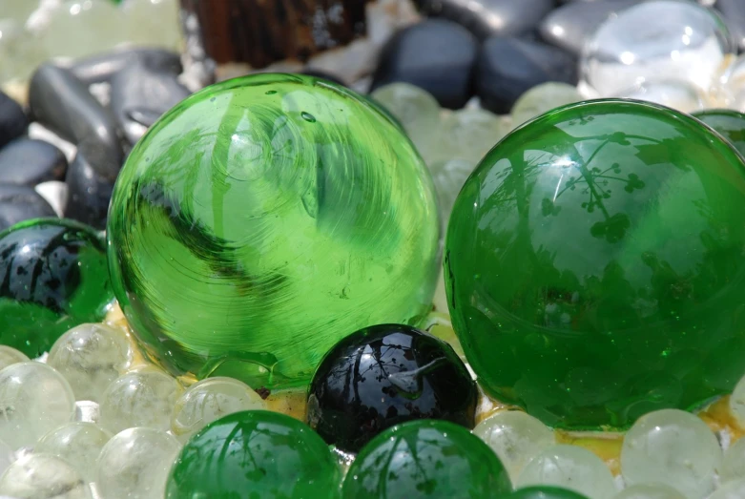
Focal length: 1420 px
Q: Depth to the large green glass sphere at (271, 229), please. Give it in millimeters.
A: Approximately 263 mm
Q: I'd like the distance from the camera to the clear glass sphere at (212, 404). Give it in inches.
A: Approximately 10.3 in
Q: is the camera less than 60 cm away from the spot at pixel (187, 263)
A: Yep
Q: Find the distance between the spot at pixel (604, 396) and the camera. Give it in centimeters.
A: Approximately 25.3 cm
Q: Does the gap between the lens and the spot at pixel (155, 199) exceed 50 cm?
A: Nope
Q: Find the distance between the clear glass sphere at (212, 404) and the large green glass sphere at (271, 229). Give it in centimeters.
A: Approximately 3.4 cm
